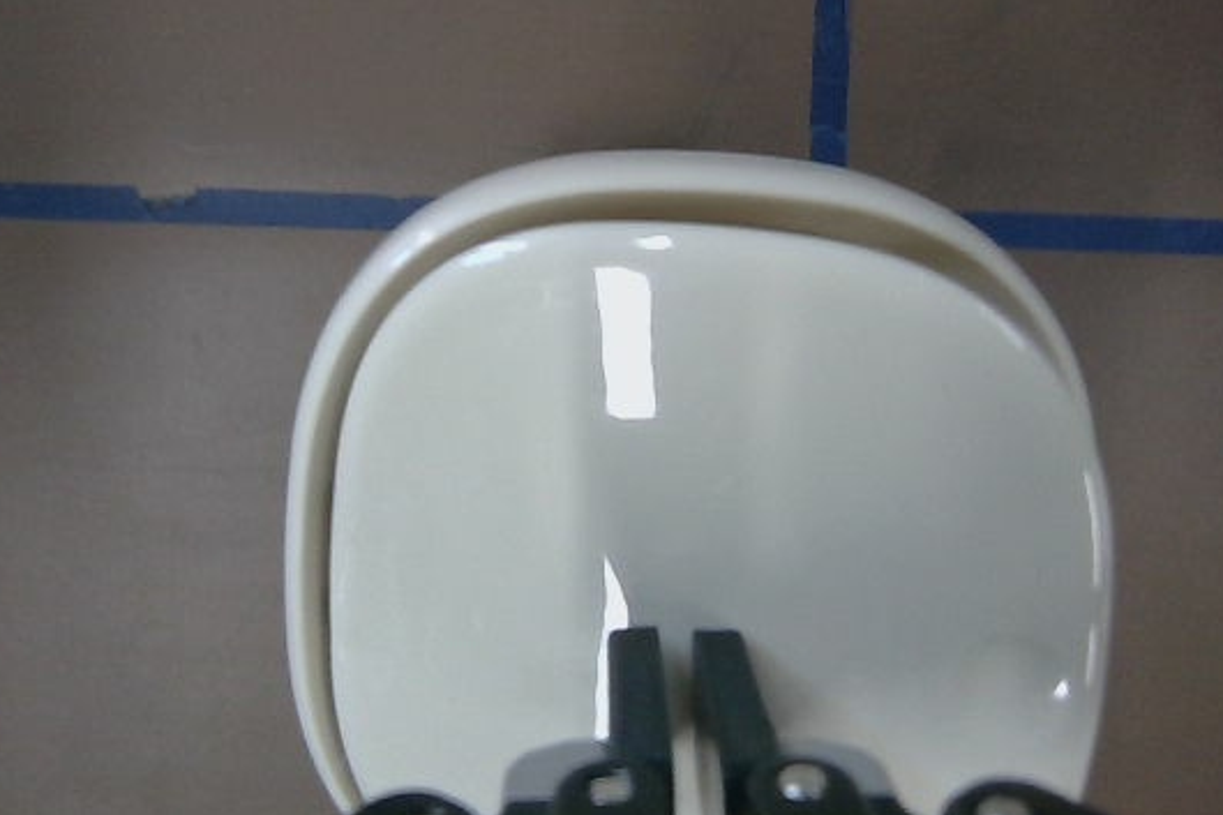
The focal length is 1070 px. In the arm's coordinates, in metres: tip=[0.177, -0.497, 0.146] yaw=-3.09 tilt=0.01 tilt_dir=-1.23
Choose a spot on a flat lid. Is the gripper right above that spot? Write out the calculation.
Flat lid: at (776, 425)
Spot straight below the gripper: (641, 472)
Error right in the image ≈ 0.019 m
Error up in the image ≈ 0.037 m
Image right, in the arm's axes = (cos(yaw), sin(yaw)) = (cos(-3.09), sin(-3.09)) = (-0.999, -0.052)
Image up, in the arm's axes = (-sin(yaw), cos(yaw)) = (0.052, -0.999)
Move = error right × image right + error up × image up = 0.019 × (-0.999, -0.052) + 0.037 × (0.052, -0.999) = (-0.017, -0.038) m
Goal = tip + move = (0.177, -0.497) + (-0.017, -0.038) = (0.160, -0.535) m
Distance to move = √((-0.017)² + (-0.038)²) = 0.042 m
Lined up (within 0.02 m)? 0.042 ≥ 0.02, so no
